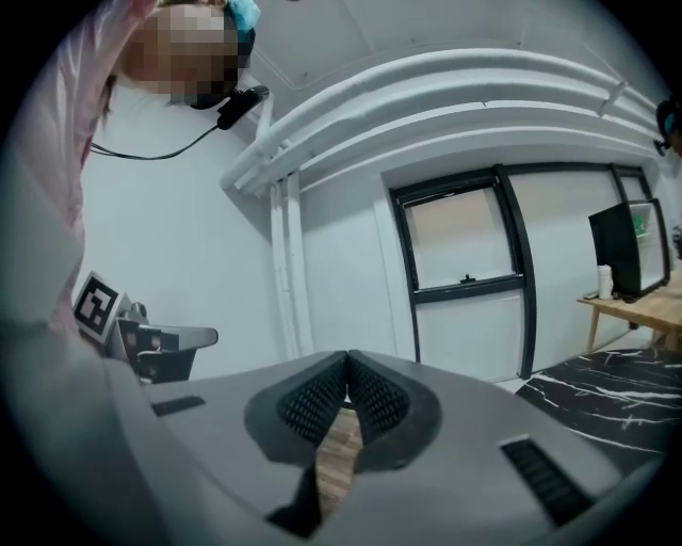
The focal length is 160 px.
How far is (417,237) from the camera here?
1.213 meters

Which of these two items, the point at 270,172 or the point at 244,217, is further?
the point at 244,217

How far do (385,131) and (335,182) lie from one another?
531 mm

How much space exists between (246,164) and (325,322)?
1313mm

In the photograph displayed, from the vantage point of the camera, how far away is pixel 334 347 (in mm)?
1172

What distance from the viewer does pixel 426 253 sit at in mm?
1182

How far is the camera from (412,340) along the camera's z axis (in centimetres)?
93.6

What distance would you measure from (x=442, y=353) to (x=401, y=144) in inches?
64.18

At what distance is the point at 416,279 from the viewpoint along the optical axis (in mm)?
1185

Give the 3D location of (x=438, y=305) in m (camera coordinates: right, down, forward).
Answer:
(0.716, 0.265, 1.119)

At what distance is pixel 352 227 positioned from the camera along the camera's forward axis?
1112mm

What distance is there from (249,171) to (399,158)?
1201mm

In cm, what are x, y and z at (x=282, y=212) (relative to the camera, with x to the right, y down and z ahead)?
(-49.0, -45.8, 116.8)

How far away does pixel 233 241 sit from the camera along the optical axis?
1135mm

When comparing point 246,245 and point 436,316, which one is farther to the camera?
point 246,245

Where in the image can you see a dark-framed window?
(470, 246)

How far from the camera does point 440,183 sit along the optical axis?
1.075m
